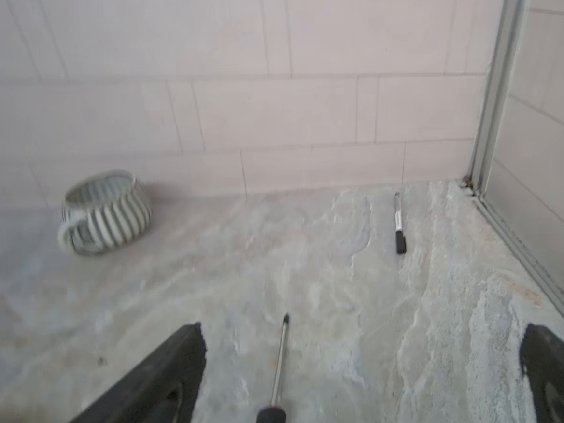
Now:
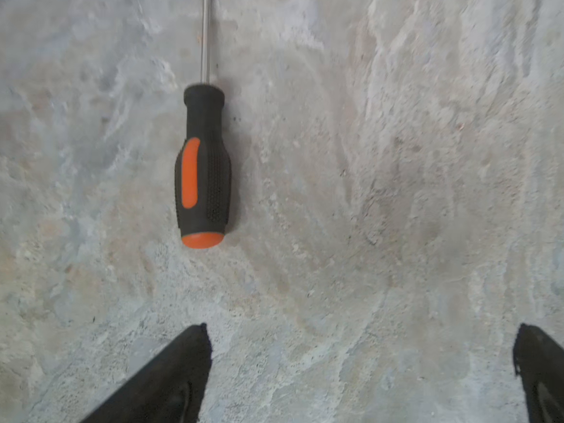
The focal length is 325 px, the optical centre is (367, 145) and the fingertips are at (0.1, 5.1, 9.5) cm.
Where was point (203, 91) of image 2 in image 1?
[274, 415]
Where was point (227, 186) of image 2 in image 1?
out of view
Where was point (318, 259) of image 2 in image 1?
out of view
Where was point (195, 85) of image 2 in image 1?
[268, 407]
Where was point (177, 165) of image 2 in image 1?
out of view
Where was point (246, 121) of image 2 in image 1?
out of view
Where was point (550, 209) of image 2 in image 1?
out of view
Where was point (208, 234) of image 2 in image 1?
out of view
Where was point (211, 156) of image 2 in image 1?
out of view
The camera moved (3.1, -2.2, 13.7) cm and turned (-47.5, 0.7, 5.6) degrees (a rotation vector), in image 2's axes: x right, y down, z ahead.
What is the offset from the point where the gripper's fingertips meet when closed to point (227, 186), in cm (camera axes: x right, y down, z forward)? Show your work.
In image 1: out of view, so can't triangulate
Depth by eye: about 19.5 cm
Right of the camera: about -8.4 cm
Down from the camera: about 2.3 cm
From the fingertips = (right, down, depth) - fingertips = (-8.4, 2.3, 19.5) - (0.1, 5.1, 9.5) = (-8.5, -2.8, 10.0) cm
Between the fingers? no
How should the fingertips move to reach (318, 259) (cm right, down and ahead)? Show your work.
In image 1: out of view, so can't triangulate
Depth by eye: about 19.7 cm
Right of the camera: about -3.0 cm
Down from the camera: about 6.4 cm
From the fingertips = (right, down, depth) - fingertips = (-3.0, 6.4, 19.7) - (0.1, 5.1, 9.5) = (-3.1, 1.3, 10.2) cm
Between the fingers? no
